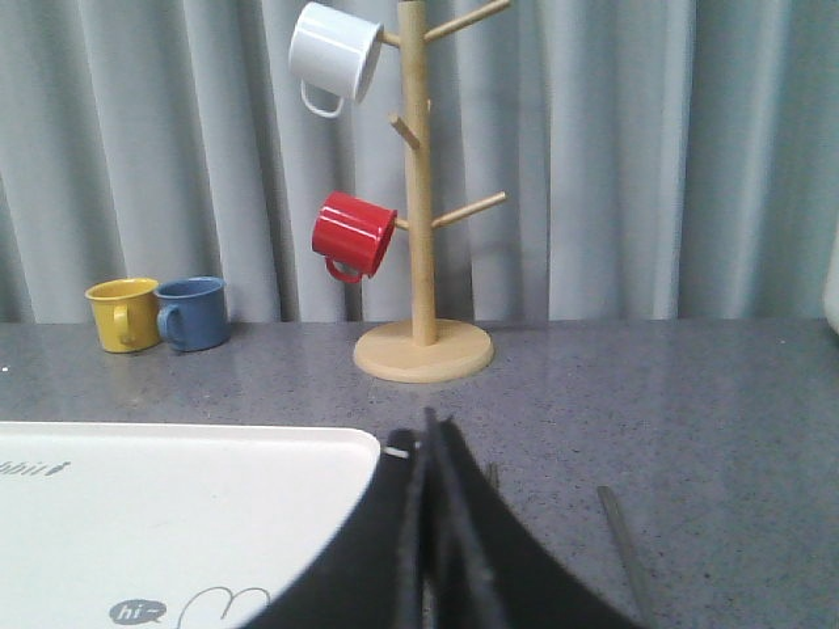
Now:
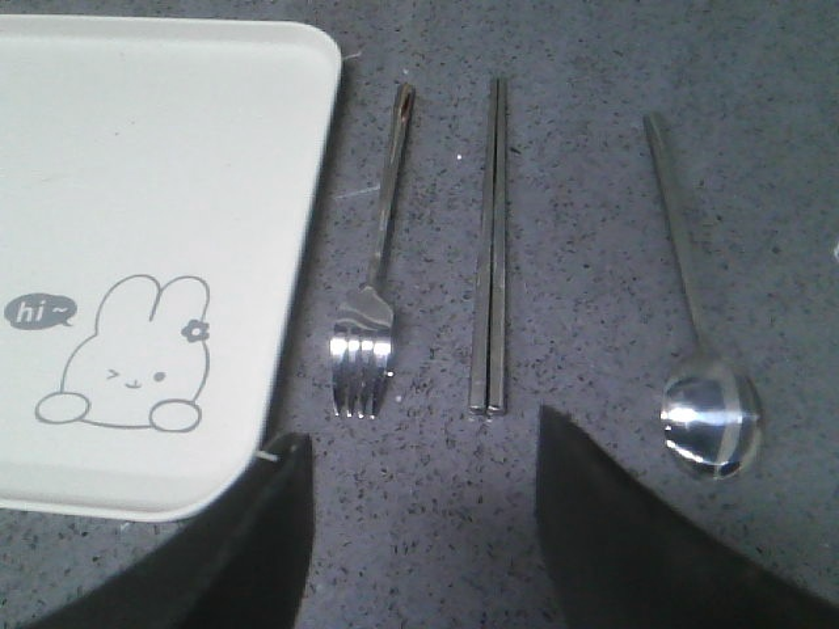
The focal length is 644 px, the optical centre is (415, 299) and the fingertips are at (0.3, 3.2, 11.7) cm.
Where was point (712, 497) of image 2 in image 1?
out of view
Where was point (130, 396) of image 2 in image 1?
out of view
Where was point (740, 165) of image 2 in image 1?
[671, 520]
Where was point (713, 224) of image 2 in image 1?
[657, 557]
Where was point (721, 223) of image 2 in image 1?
[663, 557]
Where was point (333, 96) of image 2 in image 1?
[373, 470]
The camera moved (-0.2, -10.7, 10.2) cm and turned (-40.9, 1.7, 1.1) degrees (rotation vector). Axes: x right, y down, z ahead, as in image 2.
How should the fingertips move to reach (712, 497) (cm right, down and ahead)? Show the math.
In image 1: out of view, so can't triangulate
Depth ≈ 23.3 cm
Right of the camera ≈ 10.6 cm
Down from the camera ≈ 7.1 cm
From the fingertips = (right, down, depth) - fingertips = (10.6, 7.1, 23.3) - (0.3, 3.2, 11.7) = (10.3, 3.9, 11.6) cm
Would the fingertips close on that exact spot? no
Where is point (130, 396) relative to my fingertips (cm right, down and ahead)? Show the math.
In image 1: out of view, so can't triangulate
Depth ≈ 26.1 cm
Right of the camera ≈ -11.4 cm
Down from the camera ≈ 3.9 cm
From the fingertips = (right, down, depth) - fingertips = (-11.4, 3.9, 26.1) - (0.3, 3.2, 11.7) = (-11.7, 0.7, 14.4) cm
Would the fingertips close on that exact spot? no
